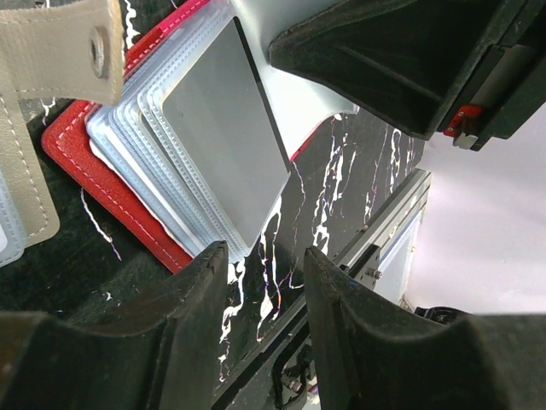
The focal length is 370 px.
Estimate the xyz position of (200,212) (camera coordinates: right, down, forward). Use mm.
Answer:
(-28, 3, 146)

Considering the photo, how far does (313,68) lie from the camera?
0.526ft

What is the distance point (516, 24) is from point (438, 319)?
0.917 ft

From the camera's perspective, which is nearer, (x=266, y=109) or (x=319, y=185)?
(x=266, y=109)

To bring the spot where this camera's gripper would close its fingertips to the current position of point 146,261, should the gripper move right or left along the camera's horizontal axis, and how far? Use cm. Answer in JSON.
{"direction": "left", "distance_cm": 5.1}

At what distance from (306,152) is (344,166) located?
6.6 centimetres

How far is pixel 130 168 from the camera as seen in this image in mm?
122

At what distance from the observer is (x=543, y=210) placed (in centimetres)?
47.9

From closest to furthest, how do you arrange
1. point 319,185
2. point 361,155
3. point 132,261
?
1. point 132,261
2. point 319,185
3. point 361,155

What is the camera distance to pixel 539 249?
50.6 centimetres

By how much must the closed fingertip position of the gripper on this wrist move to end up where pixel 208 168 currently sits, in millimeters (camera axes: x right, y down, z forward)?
(-21, -33, -8)

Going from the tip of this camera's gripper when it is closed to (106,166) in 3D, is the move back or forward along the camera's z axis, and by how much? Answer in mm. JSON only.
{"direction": "back", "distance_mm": 27}

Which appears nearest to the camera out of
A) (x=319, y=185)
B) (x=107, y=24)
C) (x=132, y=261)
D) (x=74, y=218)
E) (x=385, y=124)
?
(x=107, y=24)

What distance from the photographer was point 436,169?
1.770 ft

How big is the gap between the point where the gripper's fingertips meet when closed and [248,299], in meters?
0.098

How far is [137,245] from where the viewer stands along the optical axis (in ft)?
0.495

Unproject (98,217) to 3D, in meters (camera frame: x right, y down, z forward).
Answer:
(-0.063, 0.004, 0.133)

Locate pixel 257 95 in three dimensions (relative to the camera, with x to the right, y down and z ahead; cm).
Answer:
(-0.7, -4.7, 15.8)

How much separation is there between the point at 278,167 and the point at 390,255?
0.368 metres

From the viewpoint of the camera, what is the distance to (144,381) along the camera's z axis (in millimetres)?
55

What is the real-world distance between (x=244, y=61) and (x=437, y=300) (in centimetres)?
63.6

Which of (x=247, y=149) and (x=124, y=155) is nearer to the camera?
(x=124, y=155)

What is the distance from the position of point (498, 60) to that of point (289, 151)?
0.107 m

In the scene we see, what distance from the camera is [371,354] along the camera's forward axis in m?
0.052

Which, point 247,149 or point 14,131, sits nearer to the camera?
point 14,131

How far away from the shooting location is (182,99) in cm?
12.2

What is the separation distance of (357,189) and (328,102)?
5.32 inches
